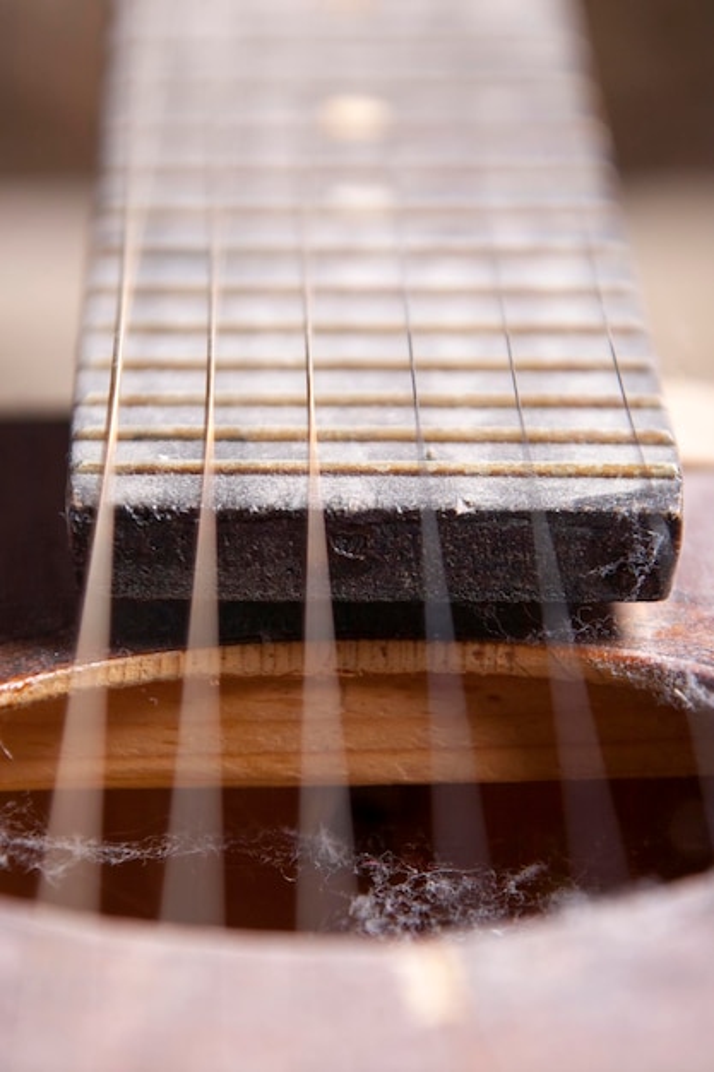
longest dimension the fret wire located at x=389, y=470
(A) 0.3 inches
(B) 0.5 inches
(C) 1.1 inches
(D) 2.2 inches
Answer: D
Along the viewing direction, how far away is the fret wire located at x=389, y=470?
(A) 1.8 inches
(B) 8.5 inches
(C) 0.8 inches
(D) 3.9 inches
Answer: B
